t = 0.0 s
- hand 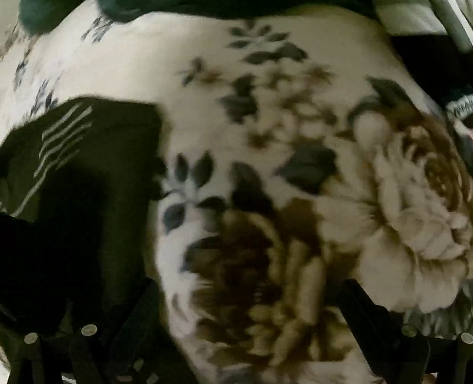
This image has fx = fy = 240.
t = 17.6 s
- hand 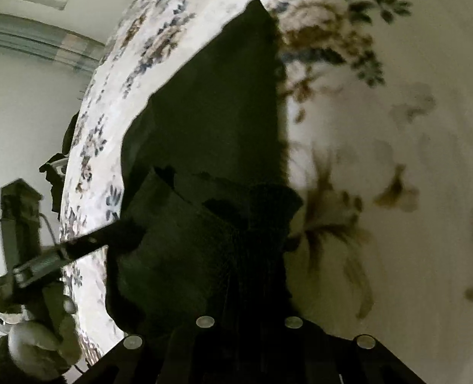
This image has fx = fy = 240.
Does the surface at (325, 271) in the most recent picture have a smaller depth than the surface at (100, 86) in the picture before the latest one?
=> Yes.
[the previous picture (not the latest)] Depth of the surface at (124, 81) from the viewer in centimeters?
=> 18.8 centimeters.
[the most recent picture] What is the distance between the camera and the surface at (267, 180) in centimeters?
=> 18.7 centimeters.
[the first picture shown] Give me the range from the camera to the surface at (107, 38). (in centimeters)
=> 20.9 centimeters.
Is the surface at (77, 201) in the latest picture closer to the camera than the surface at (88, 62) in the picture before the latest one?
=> No.
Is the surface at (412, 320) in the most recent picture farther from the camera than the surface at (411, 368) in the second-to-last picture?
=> Yes.
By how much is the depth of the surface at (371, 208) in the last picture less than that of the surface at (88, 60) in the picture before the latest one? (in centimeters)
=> 7.3 centimeters.
